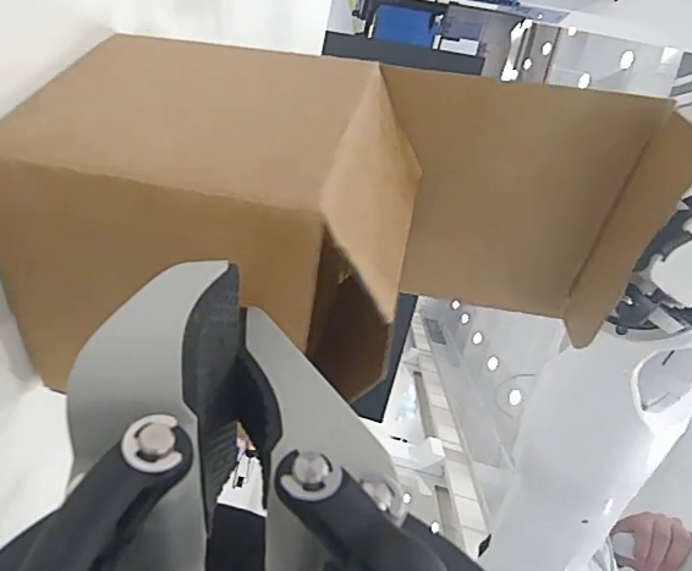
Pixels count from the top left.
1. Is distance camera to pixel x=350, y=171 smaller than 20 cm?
Yes.
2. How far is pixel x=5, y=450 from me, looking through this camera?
16.4 cm.
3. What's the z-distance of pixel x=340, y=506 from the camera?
7.9 cm.
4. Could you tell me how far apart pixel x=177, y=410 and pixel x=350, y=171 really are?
7.6 cm.
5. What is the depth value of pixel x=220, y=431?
10.6 cm.
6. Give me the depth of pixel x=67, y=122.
13.5 cm.
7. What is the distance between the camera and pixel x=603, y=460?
39.0 cm.
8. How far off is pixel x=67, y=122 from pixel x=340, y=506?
11.2 cm.
